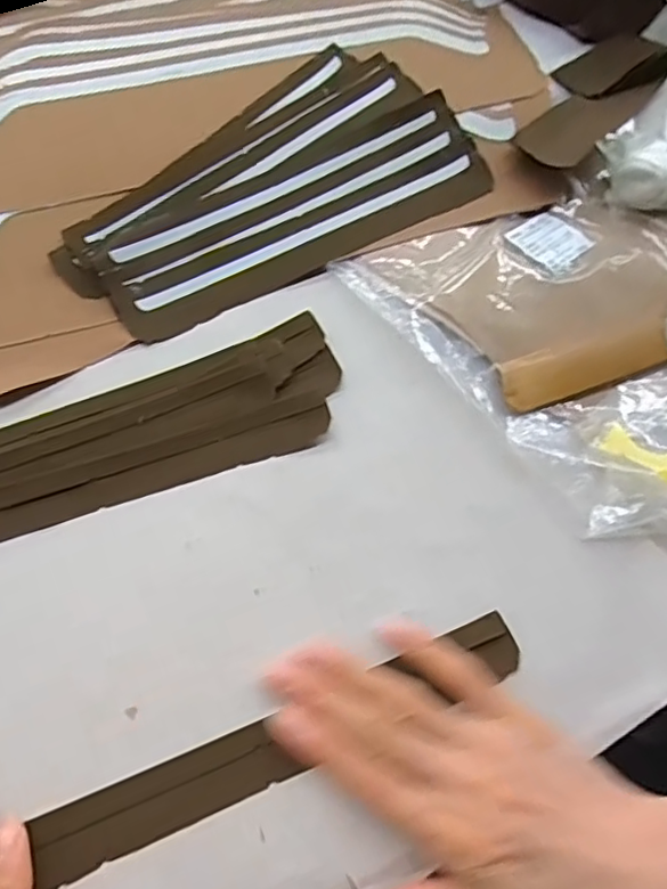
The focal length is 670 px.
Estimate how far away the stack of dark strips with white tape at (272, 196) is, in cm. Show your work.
Edge pixels: (71, 289), (446, 102)
Actual size ≈ 26.5 cm
Apparent size = sqrt((446 - 71)^2 + (289 - 102)^2) = 419 px
Depth = focal length * actual size / apparent size = 670 * 26.5 / 419 = 42.4 cm
